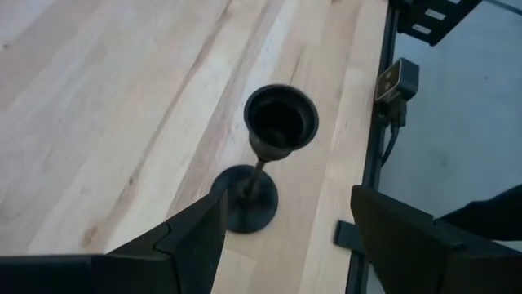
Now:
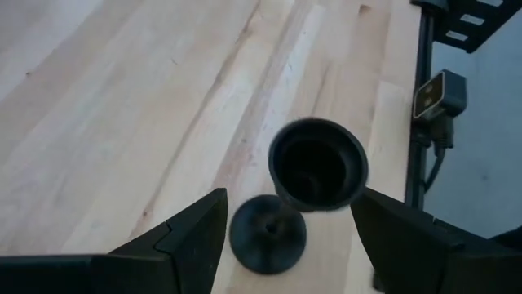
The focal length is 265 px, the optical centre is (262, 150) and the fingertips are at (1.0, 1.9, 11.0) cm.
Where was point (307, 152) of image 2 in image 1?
[275, 113]
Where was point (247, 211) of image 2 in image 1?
[227, 177]
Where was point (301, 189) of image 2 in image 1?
[270, 143]
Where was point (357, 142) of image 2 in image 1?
[313, 106]
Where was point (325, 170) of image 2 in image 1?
[289, 127]
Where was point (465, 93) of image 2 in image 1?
[417, 79]
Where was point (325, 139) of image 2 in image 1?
[289, 102]
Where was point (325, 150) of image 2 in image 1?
[289, 111]
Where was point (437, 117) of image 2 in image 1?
[394, 99]
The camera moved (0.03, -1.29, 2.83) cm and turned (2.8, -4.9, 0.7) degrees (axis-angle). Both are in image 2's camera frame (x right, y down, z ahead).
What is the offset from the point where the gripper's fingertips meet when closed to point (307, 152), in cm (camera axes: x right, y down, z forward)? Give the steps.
Same point in image 1: (275, 113)
Lens distortion: small
Without the rotation = (275, 113) rotated by (-2.8, 4.9, -0.7) degrees = (297, 126)
Disparity in y = 126 - 152 = -26 px
Pixels from centre = 126 - 150 = -24 px
Depth = (focal length × move down - pixels from centre × move ahead) / disparity = (265 × (-1.29) - (-24) × 2.83) / (-26) = (-341.85 - (-67.92)) / (-26) = -273.93 / (-26) = 10.5 cm
Right of the camera = (x - centre x) × depth / focal length = (307 - 262) × 10.5 / 265 = 1.8 cm
Down from the camera = (y - centre y) × depth / focal length = (152 - 150) × 10.5 / 265 = 0.1 cm
Offset = (right, down, depth) - fingertips = (1.8, 0.1, 10.5) - (1.0, 1.9, 11.0) = (0.8, -1.8, -0.5) cm
Would closing now pinch that exact spot? no
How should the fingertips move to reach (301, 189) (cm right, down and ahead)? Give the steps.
Same point in image 1: (270, 143)
Lens distortion: small
Without the rotation = (270, 143) rotated by (-2.8, 4.9, -0.7) degrees = (293, 156)
Disparity in y = 156 - 189 = -33 px
Pixels from centre = 156 - 150 = 6 px
Depth = (focal length × move down - pixels from centre × move ahead) / disparity = (265 × (-1.29) - 6 × 2.83) / (-33) = (-341.85 - 16.98) / (-33) = -358.83 / (-33) = 10.9 cm
Right of the camera = (x - centre x) × depth / focal length = (301 - 262) × 10.9 / 265 = 1.6 cm
Down from the camera = (y - centre y) × depth / focal length = (189 - 150) × 10.9 / 265 = 1.6 cm
Offset = (right, down, depth) - fingertips = (1.6, 1.6, 10.9) - (1.0, 1.9, 11.0) = (0.6, -0.3, -0.1) cm
Would closing now pinch that exact spot? yes
